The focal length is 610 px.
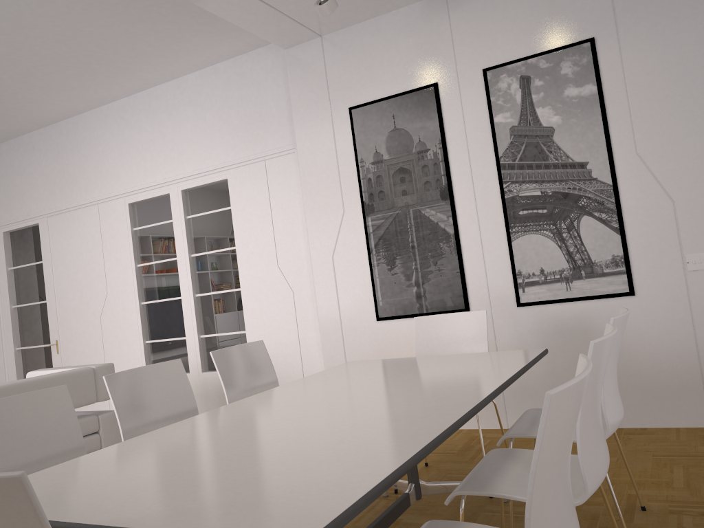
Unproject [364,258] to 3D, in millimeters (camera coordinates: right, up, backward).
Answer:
(99, -57, -5015)

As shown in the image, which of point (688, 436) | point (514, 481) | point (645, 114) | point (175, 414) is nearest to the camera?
point (514, 481)

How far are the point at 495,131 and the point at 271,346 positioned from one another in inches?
109

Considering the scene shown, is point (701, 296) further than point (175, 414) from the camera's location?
Yes

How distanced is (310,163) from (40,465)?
3.43 meters

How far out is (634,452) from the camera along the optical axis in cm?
357

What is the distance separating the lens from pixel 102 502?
1.51m

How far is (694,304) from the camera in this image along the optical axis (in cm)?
391

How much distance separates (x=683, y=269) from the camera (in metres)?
3.94

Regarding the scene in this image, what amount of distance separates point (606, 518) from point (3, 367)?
7.21m

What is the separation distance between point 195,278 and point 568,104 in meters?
3.84

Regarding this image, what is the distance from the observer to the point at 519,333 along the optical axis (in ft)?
14.5

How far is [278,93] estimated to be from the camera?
5594 millimetres

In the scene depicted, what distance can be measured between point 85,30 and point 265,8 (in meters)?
1.54

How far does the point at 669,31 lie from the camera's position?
156 inches

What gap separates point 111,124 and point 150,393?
458 centimetres

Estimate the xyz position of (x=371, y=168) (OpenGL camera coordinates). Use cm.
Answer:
(16, 67, -496)

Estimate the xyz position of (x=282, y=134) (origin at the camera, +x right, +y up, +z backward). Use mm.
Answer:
(-632, 1069, -5578)

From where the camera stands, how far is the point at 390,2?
4.72 metres

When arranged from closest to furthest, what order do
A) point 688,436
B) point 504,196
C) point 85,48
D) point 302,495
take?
point 302,495 < point 688,436 < point 504,196 < point 85,48

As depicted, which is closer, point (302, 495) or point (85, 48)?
point (302, 495)

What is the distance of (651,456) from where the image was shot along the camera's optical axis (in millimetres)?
3478
